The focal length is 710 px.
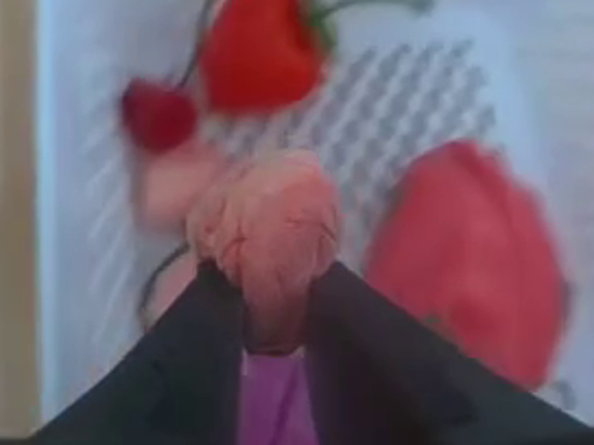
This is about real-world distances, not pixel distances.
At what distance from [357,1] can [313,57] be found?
4.3 centimetres

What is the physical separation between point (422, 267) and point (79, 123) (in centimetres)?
8.5

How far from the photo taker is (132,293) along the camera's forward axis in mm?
195

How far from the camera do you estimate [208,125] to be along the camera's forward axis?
0.222 meters

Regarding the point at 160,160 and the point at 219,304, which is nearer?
the point at 219,304

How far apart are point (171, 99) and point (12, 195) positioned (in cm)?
6.0

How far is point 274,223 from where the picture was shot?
0.096 m

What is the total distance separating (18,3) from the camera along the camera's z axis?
238mm

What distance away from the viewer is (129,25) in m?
0.209

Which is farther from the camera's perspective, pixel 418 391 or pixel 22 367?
pixel 22 367

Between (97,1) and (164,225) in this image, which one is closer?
(97,1)

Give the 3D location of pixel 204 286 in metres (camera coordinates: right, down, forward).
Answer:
(-0.013, 0.008, 0.094)

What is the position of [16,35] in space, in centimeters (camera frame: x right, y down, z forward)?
(-9.8, -6.5, 23.3)

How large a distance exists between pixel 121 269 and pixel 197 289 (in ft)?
0.327

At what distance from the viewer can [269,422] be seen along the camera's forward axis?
6.18 inches

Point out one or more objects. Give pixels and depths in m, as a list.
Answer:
- small red stemmed pepper [265, 42]: 0.201 m

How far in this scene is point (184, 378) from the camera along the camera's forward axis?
0.068 m

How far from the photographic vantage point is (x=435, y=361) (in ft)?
0.247
